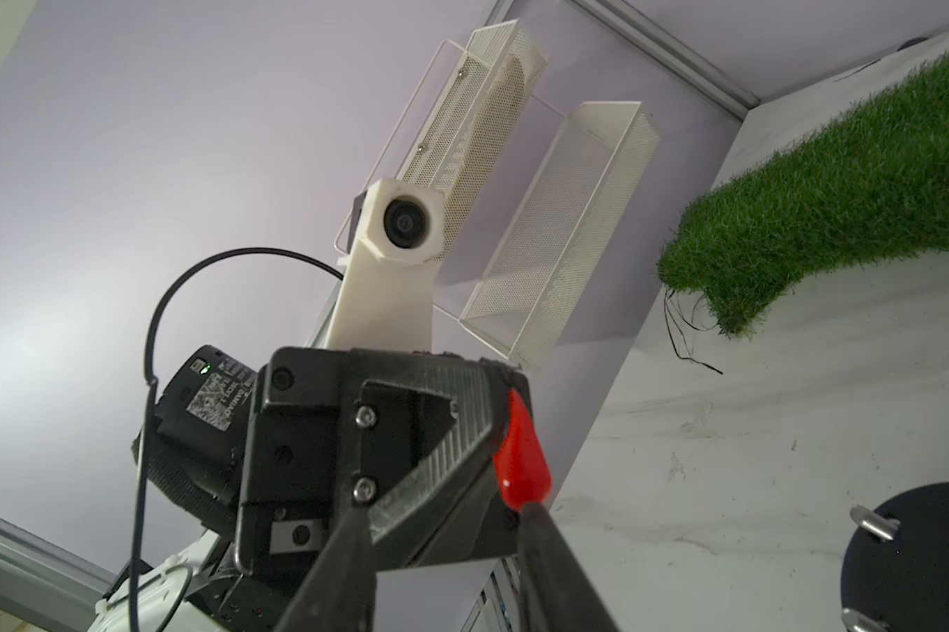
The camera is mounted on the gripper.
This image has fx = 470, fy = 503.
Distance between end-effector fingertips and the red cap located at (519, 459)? Close to 2.1 cm.
